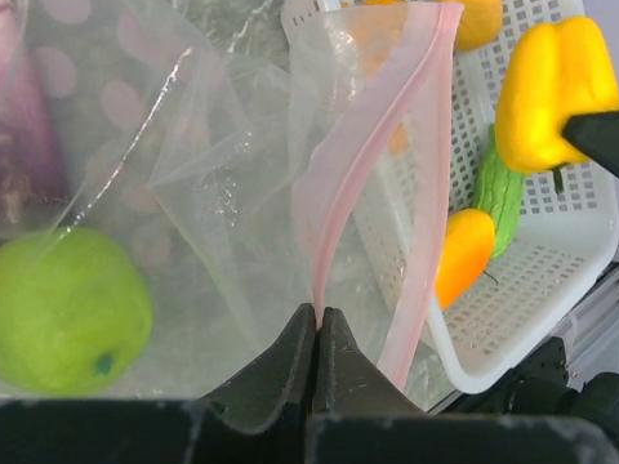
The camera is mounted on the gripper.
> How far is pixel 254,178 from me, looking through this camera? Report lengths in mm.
381 mm
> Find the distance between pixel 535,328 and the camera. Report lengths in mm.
407 mm
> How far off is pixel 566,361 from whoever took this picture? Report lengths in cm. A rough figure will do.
61 cm
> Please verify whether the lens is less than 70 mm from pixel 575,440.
Yes
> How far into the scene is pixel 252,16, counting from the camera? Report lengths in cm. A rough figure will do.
37 cm
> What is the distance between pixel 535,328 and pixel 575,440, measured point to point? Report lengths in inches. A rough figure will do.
17 in
